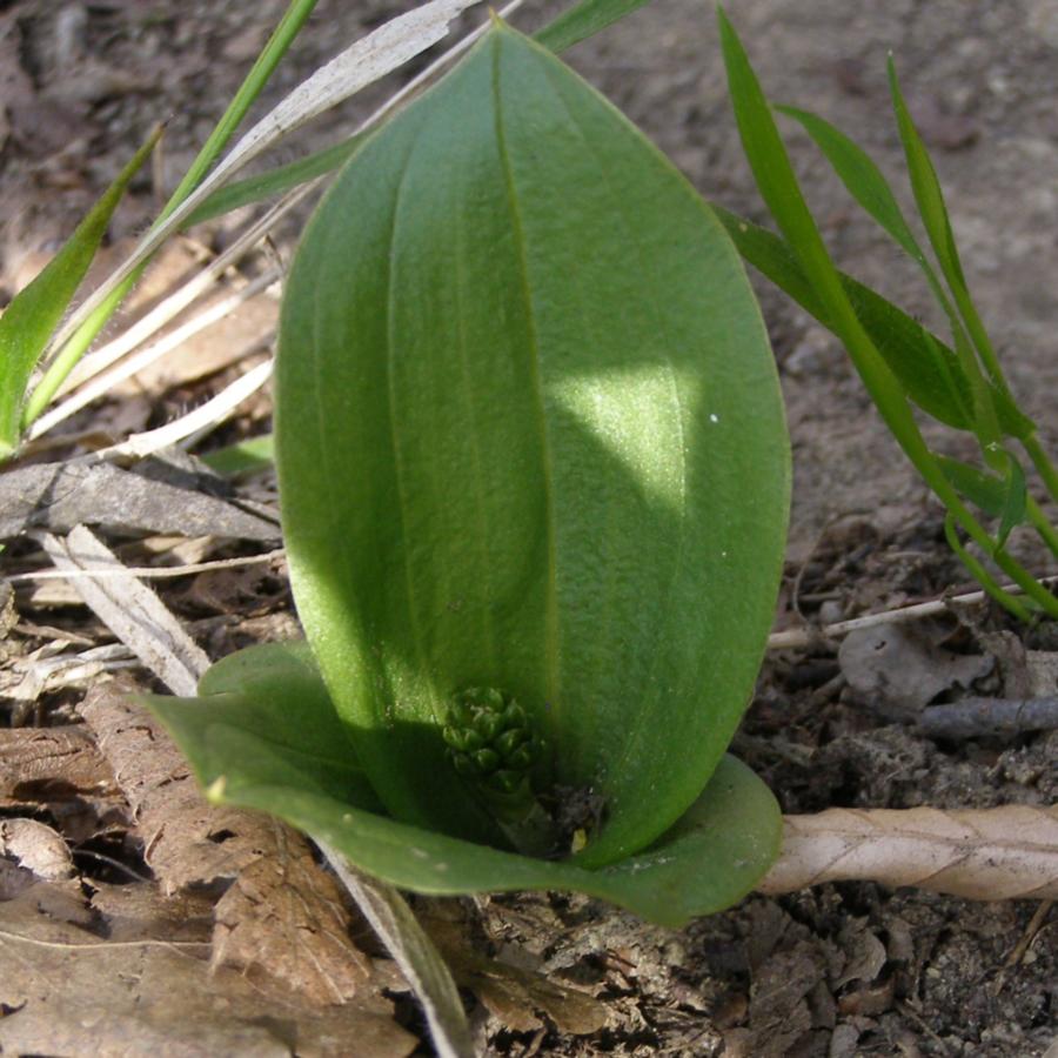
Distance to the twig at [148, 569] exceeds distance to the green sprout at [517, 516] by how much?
That's about 3.9 cm.
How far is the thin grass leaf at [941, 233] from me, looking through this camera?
Approximately 22.0 cm.
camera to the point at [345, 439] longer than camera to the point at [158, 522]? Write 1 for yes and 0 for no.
0
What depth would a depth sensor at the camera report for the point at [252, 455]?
29.3 cm from the camera.
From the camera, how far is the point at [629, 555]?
I'd estimate 21.0 cm.
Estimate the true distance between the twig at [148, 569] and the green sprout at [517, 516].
They're about 6.1 cm apart.
